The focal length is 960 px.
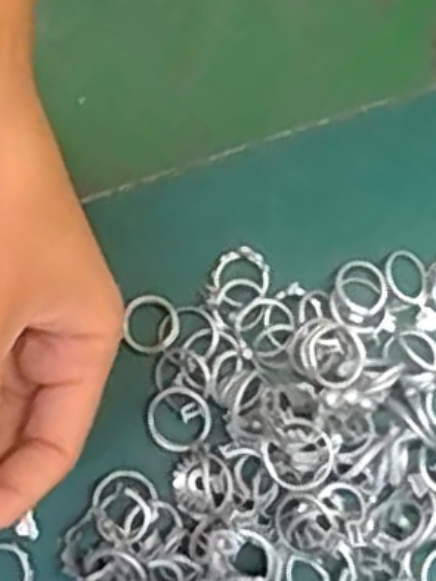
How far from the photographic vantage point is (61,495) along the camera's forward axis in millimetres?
326

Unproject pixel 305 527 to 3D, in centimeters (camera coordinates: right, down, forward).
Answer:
(2.8, 7.8, 32.8)

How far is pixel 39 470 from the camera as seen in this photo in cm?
25.8

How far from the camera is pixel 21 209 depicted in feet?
0.790

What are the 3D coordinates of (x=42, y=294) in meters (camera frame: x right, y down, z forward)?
(-0.045, 0.001, 0.246)

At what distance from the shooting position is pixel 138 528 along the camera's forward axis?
1.048 feet

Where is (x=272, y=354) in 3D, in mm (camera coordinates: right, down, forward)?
(19, 22, 341)

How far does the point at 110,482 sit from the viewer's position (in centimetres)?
32.5

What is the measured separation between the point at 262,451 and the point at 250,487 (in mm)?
15

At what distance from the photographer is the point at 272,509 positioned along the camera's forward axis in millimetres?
328

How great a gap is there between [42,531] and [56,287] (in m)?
0.110

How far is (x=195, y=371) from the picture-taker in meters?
0.333

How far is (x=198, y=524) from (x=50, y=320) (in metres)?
0.105

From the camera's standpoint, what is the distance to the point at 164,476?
32.9 centimetres

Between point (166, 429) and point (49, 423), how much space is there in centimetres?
7.8

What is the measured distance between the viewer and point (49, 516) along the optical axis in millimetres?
325
